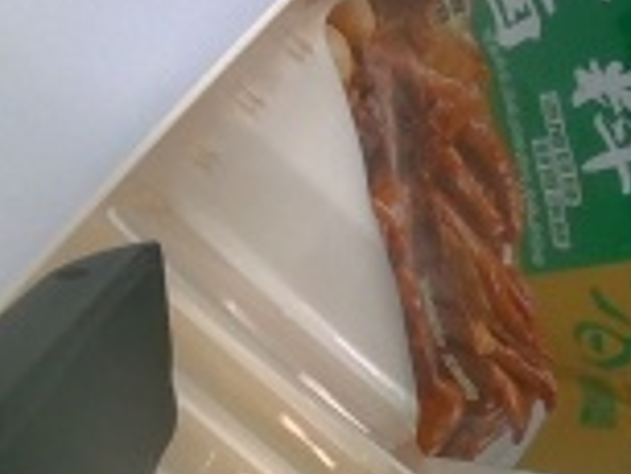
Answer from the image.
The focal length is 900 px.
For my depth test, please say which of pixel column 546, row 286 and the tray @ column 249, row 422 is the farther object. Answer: Looks like the tray @ column 249, row 422.
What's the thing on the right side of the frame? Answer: A printed food packet
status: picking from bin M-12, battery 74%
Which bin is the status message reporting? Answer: Bin M-12
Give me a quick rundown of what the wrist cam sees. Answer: A green and yellow-brown package with a picture of glossy reddish-brown food is on the right, next to a pale, ridged plastic surface that looks like a bin or tray. A dark gripper finger comes in from the lower left, and there's a plain pale area at the upper left. The image is a bit blurry.
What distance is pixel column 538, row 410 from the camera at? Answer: 9.7 in.
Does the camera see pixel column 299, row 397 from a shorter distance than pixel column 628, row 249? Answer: No.
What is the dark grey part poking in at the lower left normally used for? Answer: It looks like a gripper finger, used for grasping and holding objects.
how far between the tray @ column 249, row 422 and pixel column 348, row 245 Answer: About 2.9 in.
